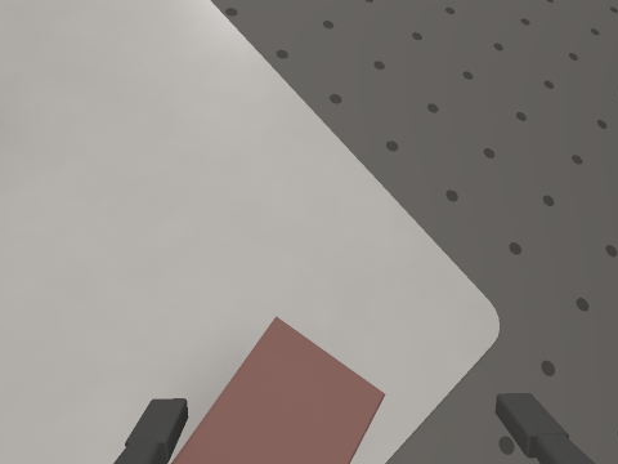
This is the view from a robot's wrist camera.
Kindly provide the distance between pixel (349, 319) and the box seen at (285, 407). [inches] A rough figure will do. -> 4 in
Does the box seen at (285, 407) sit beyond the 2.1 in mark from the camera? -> Yes
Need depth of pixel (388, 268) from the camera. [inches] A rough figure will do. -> 10 in
